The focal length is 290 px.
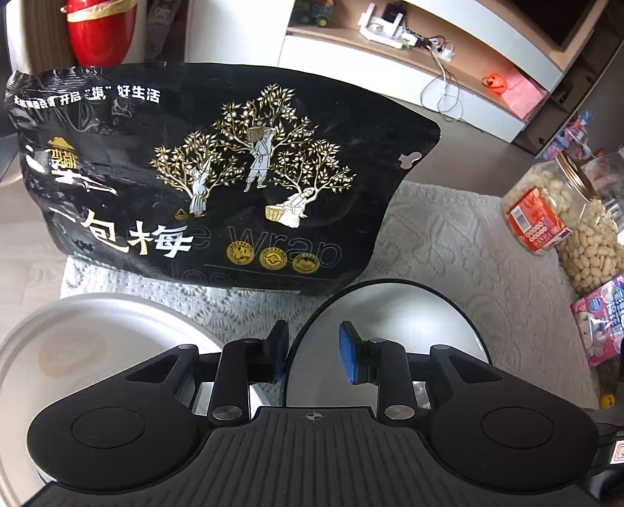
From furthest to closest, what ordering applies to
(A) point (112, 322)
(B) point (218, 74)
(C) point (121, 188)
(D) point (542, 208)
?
(D) point (542, 208) > (A) point (112, 322) > (C) point (121, 188) > (B) point (218, 74)

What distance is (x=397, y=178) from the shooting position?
0.482 ft

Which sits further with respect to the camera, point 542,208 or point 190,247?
point 542,208

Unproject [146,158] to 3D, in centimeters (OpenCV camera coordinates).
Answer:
(-7.5, -4.4, 11.1)

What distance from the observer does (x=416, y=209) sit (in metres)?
0.321

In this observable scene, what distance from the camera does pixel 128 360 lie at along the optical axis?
0.509ft

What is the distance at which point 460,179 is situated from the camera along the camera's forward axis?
1.210 m

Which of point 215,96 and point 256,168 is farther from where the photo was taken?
point 256,168

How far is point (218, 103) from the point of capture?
0.323 feet

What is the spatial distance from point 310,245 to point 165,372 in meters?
0.112

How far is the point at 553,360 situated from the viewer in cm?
26.9

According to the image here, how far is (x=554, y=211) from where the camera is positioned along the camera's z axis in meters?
0.299

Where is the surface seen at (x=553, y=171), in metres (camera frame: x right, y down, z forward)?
(0.341, -0.121, 0.295)

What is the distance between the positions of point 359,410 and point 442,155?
1448 mm

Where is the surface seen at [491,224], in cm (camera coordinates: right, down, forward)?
(25.6, -4.6, 36.0)

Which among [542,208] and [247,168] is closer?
[247,168]

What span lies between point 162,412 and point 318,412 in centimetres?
3.7

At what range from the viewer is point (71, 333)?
0.475ft

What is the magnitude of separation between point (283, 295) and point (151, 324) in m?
0.103

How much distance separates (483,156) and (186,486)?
1.832 metres

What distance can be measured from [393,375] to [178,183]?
0.395 ft

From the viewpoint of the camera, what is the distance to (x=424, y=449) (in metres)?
0.047

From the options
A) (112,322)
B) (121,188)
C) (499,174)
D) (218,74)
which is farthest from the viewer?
(499,174)
